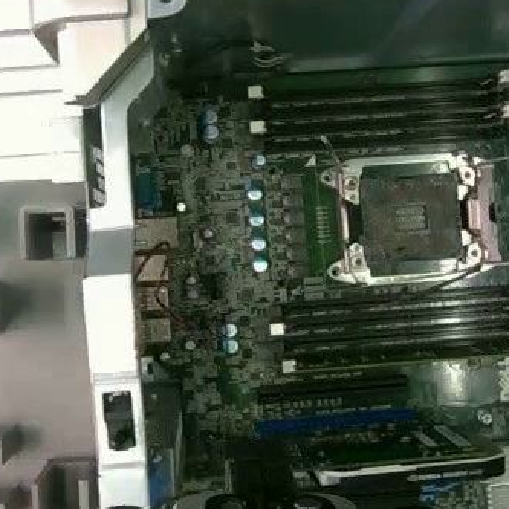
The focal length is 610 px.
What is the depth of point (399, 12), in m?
0.275
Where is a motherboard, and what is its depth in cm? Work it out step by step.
Location: (387, 262)
Endpoints: (382, 71), (403, 491)
Size in pixels = sqrt((403 - 382)^2 + (491 - 71)^2) = 421 px
Actual size ≈ 23.4 cm
Distance from the camera = focal length * actual size / size in pixels = 610 * 23.4 / 421 = 33.9 cm
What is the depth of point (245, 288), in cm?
35.8
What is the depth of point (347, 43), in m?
0.323
